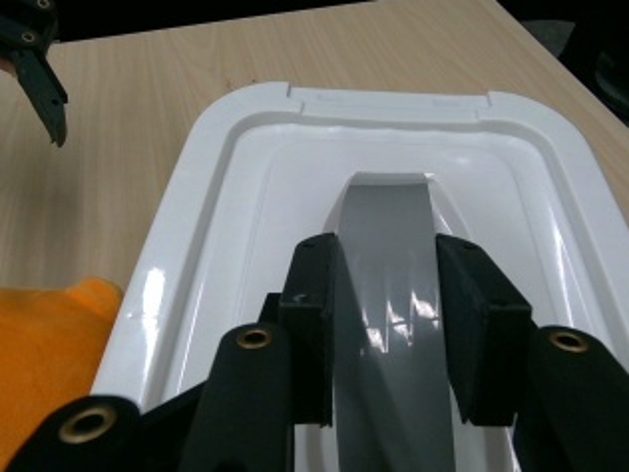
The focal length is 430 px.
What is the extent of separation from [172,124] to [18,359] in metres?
0.264

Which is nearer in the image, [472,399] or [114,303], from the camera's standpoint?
[472,399]

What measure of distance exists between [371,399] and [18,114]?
439 millimetres

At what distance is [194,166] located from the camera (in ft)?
0.604

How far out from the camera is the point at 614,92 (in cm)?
140.0

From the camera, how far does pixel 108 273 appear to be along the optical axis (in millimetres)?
299

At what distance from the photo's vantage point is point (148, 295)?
0.140m

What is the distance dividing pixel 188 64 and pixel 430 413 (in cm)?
44.0

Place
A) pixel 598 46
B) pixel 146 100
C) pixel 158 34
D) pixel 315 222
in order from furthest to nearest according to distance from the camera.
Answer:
pixel 598 46
pixel 158 34
pixel 146 100
pixel 315 222

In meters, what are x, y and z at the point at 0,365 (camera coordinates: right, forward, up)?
(-0.113, 0.163, -0.047)

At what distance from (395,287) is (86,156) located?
0.351 m

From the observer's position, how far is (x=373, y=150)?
20.2 centimetres

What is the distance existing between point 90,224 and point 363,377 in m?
0.299

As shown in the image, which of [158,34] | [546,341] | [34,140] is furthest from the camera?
[158,34]

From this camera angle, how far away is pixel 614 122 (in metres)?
0.386

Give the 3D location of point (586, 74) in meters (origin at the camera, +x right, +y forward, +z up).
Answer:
(0.931, 1.417, 0.553)

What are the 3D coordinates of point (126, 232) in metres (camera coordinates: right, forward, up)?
(-0.135, 0.320, 0.003)

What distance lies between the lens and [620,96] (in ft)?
4.571

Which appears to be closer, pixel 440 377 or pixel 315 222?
pixel 440 377

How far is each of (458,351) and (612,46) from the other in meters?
1.719

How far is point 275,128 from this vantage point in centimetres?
20.8

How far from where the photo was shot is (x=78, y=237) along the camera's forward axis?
0.318 m

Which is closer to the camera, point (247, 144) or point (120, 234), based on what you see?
point (247, 144)
